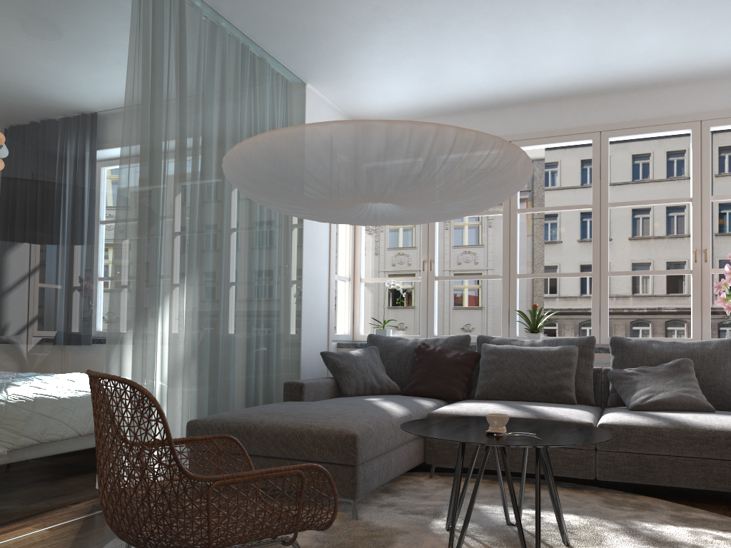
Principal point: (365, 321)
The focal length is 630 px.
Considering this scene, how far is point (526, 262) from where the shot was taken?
59.5 metres

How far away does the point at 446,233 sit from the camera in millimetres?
63560

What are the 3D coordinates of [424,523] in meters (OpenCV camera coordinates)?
(0.26, 0.90, 2.82)

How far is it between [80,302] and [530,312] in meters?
3.33

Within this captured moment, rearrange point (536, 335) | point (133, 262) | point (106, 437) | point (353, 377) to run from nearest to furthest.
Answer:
point (106, 437) → point (133, 262) → point (353, 377) → point (536, 335)

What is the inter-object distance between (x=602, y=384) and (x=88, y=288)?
3435 millimetres

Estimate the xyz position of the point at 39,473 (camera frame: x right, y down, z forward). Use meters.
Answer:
(-1.37, 0.64, 2.66)

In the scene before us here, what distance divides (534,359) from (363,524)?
195 cm

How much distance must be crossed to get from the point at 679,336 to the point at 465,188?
2215 inches

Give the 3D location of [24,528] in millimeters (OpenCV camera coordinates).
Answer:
(-1402, 852, 2597)

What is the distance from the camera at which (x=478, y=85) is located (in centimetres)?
481

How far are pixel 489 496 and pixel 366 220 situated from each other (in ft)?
5.22

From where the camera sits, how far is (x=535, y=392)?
4.13 metres

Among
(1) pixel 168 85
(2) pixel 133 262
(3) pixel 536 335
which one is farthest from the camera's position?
(3) pixel 536 335

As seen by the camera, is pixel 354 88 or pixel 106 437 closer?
pixel 106 437

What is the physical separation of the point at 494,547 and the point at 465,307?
60.7 m

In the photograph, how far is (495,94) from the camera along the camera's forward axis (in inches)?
196

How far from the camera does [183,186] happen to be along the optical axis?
11.5ft

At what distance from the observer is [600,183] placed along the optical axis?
16.0 feet

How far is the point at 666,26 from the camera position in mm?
3890

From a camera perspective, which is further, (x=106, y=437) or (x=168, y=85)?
(x=168, y=85)

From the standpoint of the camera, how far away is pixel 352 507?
289cm

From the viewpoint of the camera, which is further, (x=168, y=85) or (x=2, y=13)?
(x=168, y=85)
